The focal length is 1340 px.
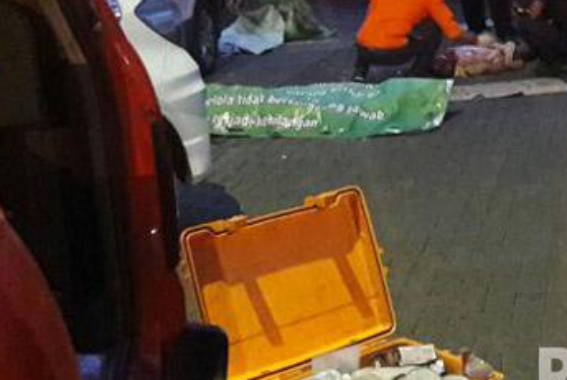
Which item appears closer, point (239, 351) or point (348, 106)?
point (239, 351)

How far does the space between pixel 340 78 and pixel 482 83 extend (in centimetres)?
133

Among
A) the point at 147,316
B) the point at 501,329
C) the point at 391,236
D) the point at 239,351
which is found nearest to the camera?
the point at 147,316

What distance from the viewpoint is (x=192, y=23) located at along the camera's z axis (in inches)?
455

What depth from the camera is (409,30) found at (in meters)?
10.2

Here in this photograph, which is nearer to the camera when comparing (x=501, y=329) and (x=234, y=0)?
(x=501, y=329)

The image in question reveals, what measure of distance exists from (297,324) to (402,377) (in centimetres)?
37

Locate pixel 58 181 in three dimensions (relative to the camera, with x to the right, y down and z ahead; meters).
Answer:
(-0.48, -0.02, 2.93)

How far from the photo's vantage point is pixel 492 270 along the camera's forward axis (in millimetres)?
5669

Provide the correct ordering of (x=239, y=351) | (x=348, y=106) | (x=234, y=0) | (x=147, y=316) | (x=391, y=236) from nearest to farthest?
1. (x=147, y=316)
2. (x=239, y=351)
3. (x=391, y=236)
4. (x=348, y=106)
5. (x=234, y=0)

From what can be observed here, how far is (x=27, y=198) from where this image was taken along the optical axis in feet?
9.69

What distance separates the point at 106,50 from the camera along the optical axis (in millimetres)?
2789

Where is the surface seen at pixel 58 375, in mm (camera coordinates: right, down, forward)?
(-248, 205, 1520)

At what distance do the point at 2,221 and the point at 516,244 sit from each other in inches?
185

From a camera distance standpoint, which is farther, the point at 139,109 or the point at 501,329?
the point at 501,329

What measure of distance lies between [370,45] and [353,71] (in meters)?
0.84

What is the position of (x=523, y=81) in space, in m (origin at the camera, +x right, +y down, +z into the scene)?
(1.83, -0.83, 10.11)

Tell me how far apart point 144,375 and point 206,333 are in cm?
29

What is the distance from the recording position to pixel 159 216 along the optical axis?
279 cm

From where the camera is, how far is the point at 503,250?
5936mm

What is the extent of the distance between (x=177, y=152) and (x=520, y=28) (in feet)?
20.9

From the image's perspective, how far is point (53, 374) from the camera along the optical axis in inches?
59.3

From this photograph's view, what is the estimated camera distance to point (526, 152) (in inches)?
309
